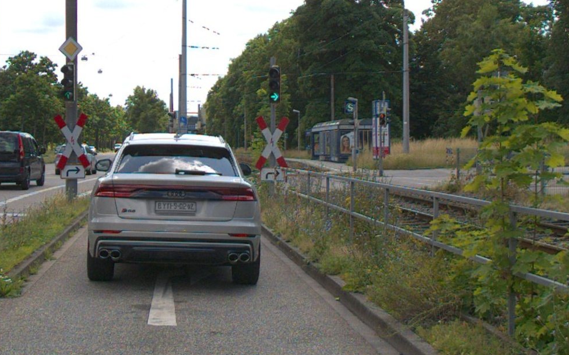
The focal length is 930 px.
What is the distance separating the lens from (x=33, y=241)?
41.4ft

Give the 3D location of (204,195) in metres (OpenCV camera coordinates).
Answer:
(-0.86, 0.18, 9.98)

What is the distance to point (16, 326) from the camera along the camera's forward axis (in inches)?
310

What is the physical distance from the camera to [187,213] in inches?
386

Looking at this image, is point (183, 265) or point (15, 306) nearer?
point (15, 306)

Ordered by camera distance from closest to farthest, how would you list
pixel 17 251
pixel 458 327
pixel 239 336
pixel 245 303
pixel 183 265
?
1. pixel 458 327
2. pixel 239 336
3. pixel 245 303
4. pixel 183 265
5. pixel 17 251

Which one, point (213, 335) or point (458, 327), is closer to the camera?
point (458, 327)

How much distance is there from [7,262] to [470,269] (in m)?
5.17

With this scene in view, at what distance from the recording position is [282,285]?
1073cm

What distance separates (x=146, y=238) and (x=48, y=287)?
1224 mm

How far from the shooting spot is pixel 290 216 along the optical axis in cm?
1504

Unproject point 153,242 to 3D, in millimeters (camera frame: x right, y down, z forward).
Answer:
(-1373, 653, 9760)

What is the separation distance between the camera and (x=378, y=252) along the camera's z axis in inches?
382

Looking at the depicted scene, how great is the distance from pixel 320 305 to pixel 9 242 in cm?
434

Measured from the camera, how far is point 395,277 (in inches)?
314

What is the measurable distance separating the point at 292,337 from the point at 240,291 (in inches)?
100

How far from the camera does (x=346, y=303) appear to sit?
969 cm

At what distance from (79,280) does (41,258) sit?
1.55m

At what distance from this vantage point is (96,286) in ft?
33.4

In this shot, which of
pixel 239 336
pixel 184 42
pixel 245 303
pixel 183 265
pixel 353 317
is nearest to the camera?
pixel 239 336

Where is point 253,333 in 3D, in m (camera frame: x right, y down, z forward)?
(-0.26, 1.23, 7.80)

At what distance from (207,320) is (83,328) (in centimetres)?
113

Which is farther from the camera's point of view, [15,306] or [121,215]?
[121,215]
